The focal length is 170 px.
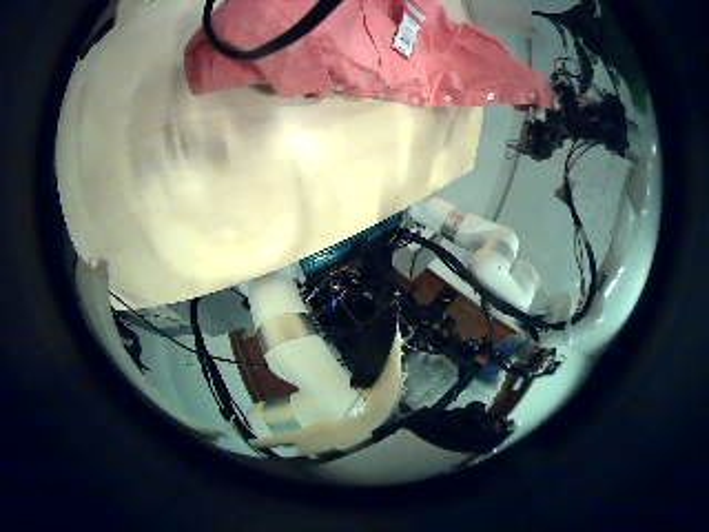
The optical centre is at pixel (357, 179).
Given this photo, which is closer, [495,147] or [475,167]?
[495,147]

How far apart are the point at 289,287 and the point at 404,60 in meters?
0.433

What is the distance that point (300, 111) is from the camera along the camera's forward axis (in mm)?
186

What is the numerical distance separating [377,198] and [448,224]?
0.728 feet

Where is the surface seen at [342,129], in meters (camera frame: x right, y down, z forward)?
(-0.021, -0.070, 0.229)

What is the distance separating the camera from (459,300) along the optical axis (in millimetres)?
1114

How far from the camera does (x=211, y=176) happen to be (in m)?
0.149

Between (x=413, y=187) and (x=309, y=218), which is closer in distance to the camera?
(x=309, y=218)

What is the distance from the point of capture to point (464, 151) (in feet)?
1.686

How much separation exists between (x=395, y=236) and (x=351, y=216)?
0.868 feet

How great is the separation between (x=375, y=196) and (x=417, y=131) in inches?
6.22

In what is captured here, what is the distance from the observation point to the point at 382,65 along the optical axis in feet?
0.691

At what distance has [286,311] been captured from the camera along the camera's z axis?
0.197 metres

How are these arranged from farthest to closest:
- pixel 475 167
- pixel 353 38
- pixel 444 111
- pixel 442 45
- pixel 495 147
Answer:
pixel 475 167 → pixel 495 147 → pixel 444 111 → pixel 442 45 → pixel 353 38

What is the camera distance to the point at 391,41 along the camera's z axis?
0.207 meters

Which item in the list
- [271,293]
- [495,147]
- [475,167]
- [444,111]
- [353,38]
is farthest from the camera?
[475,167]

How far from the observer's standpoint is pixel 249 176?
0.580 feet

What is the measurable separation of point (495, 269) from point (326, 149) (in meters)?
0.387

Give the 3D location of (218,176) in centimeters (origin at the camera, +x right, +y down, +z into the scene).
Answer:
(-15.6, -0.4, 15.4)

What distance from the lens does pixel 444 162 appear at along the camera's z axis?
44.6 centimetres

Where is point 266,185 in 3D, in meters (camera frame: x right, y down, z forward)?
(-0.112, 0.007, 0.194)

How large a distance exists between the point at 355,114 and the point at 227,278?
12.64 inches

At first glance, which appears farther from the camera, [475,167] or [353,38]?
[475,167]
